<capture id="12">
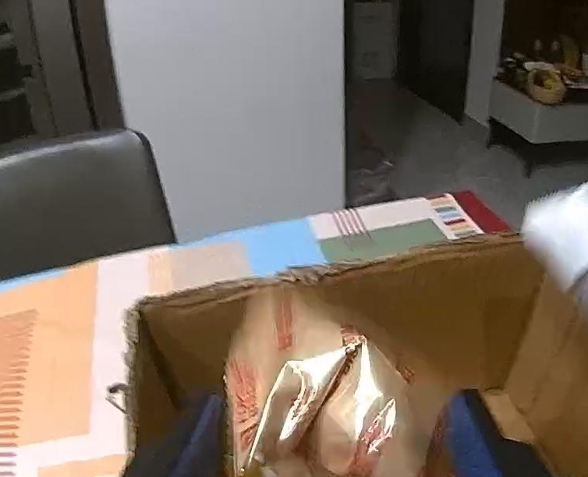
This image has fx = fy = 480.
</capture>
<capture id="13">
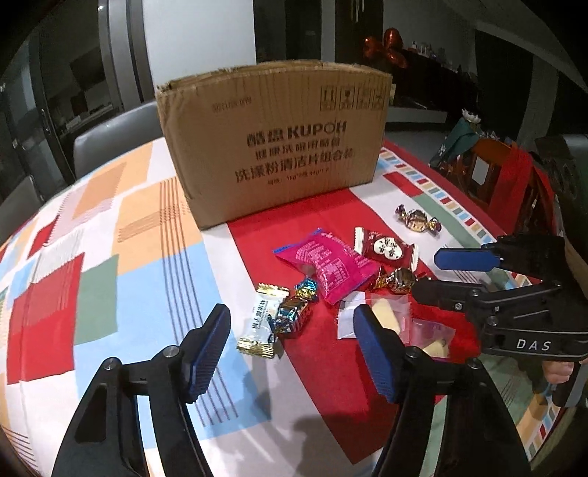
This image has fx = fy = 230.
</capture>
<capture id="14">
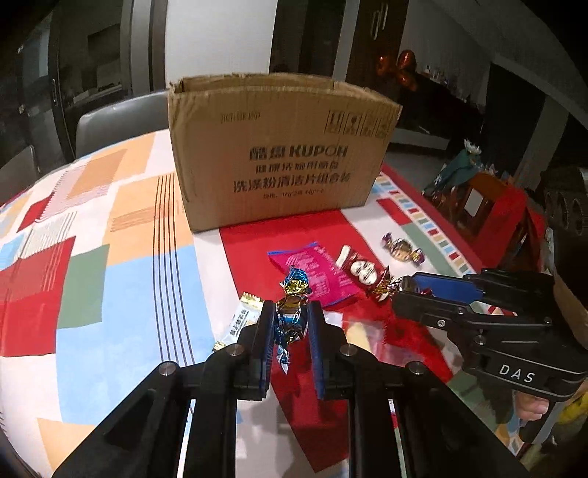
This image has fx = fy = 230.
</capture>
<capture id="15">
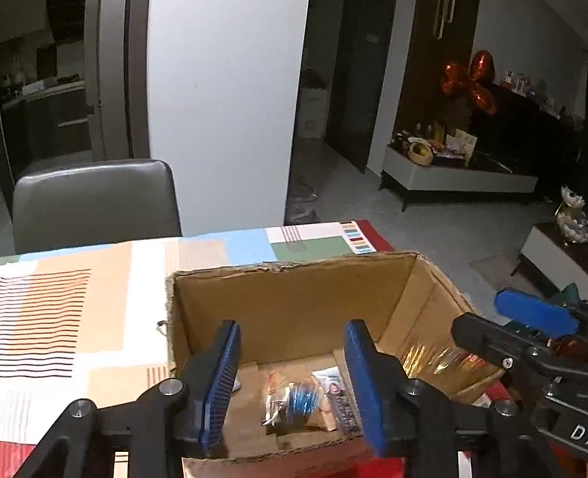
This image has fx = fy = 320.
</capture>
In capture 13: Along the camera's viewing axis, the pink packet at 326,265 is 0.17 meters out.
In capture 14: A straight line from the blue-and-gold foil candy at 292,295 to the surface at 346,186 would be 0.17 meters long.
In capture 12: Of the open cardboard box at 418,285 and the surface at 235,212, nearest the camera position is the open cardboard box at 418,285.
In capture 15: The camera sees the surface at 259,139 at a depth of 1.26 meters.
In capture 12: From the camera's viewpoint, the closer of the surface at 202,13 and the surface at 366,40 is the surface at 202,13.
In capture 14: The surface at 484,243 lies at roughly 0.44 meters from the camera.
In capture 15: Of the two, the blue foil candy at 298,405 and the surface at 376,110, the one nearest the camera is the blue foil candy at 298,405.
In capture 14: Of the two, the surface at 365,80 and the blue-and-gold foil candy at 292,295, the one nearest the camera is the blue-and-gold foil candy at 292,295.
